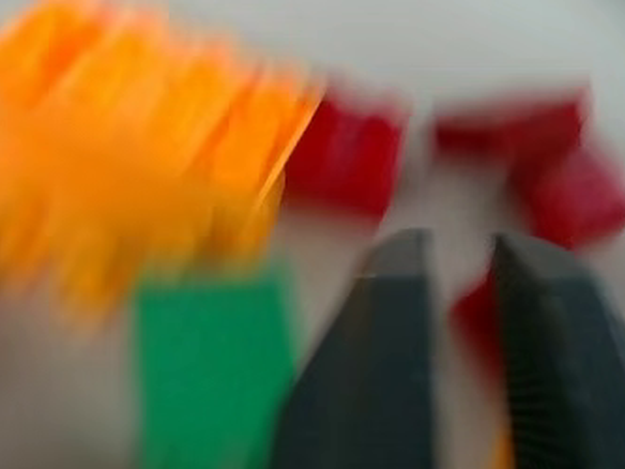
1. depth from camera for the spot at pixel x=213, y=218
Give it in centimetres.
16.0
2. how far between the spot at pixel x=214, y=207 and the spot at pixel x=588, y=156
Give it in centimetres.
11.7
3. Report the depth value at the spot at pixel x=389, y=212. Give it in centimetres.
19.8
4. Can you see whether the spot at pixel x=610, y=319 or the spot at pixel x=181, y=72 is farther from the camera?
spot at pixel x=181, y=72
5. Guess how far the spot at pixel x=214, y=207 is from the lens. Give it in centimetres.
15.8
